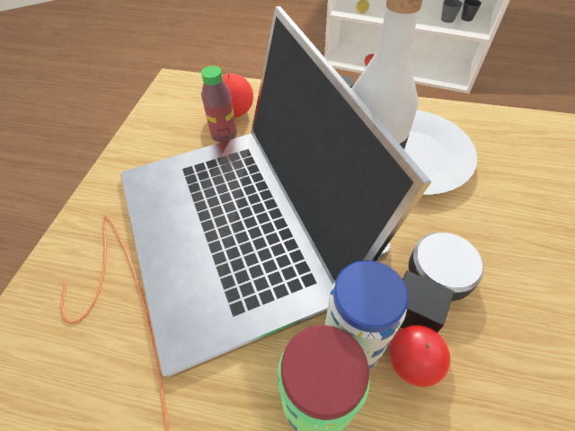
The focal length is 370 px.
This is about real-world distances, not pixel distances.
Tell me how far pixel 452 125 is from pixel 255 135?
1.090 feet

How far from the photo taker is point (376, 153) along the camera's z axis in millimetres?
355

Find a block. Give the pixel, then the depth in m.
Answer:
(426,303), 0.408 m

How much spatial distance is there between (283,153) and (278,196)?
0.063m

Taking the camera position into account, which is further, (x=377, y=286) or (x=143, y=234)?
(x=143, y=234)

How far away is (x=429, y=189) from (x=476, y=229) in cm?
8.5

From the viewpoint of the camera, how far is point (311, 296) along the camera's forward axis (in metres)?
0.461

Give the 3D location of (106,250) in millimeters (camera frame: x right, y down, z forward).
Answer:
(-251, 48, 519)

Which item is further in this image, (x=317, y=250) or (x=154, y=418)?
(x=317, y=250)

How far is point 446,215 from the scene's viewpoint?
544 mm

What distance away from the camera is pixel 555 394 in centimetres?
40.2

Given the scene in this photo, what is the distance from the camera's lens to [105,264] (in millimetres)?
506

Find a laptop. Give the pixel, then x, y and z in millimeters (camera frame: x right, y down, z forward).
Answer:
[267,211], at (-29, -6, 540)

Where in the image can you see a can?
(448,262)

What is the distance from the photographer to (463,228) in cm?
52.9

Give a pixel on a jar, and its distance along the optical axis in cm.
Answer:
(368, 305), 31.4 cm

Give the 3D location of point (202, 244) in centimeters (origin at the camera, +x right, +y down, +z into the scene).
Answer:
(-11.5, 4.0, 50.9)

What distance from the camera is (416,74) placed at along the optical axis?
204.4 cm

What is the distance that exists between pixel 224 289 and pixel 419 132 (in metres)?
0.422

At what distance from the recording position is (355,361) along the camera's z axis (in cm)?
30.1

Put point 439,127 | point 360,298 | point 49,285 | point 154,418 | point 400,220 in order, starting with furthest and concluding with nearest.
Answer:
point 439,127 > point 49,285 > point 154,418 > point 400,220 > point 360,298
